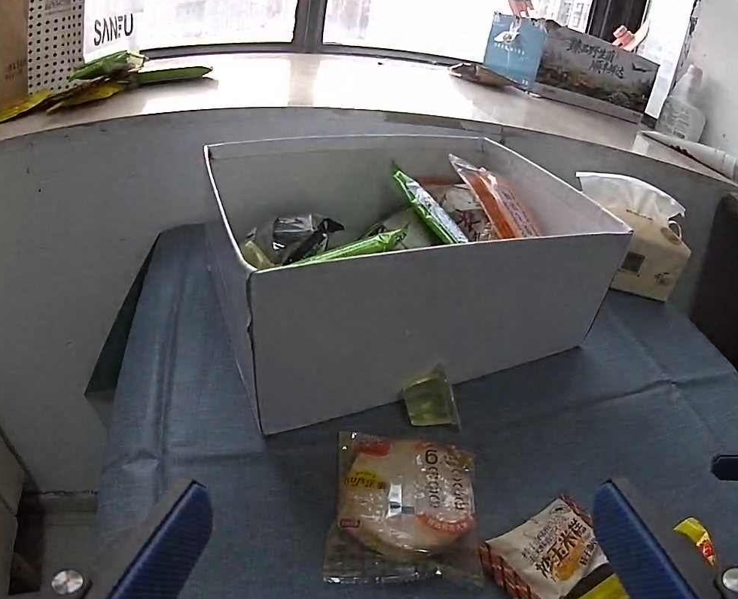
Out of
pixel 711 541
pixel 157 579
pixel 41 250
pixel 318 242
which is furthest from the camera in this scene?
pixel 41 250

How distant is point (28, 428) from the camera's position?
23.57 inches

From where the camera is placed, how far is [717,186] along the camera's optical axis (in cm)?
60.8

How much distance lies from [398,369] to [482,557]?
12.7cm

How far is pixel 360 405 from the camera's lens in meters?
0.297

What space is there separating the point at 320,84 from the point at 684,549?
615 millimetres

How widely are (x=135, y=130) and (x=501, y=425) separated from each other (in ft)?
1.444

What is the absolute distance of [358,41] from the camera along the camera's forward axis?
36.40 inches

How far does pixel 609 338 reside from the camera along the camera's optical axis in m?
0.400

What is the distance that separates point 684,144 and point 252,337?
85.7 cm

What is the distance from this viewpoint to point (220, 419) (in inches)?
11.11

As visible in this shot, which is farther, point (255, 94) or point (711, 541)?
point (255, 94)

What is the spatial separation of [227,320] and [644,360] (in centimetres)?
36.7

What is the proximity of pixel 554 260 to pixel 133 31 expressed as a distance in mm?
901

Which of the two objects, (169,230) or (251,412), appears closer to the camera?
(251,412)

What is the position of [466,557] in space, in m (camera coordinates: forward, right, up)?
(0.212, 0.050, -0.135)

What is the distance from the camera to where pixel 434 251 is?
0.244 metres

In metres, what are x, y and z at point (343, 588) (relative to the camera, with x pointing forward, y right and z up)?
(0.202, -0.016, -0.145)

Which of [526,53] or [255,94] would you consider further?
[526,53]

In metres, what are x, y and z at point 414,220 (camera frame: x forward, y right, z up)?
(0.388, 0.038, 0.068)

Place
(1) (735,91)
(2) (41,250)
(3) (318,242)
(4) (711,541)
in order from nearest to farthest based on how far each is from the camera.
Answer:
1. (4) (711,541)
2. (3) (318,242)
3. (2) (41,250)
4. (1) (735,91)

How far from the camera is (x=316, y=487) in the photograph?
251 millimetres

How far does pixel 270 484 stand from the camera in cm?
24.8
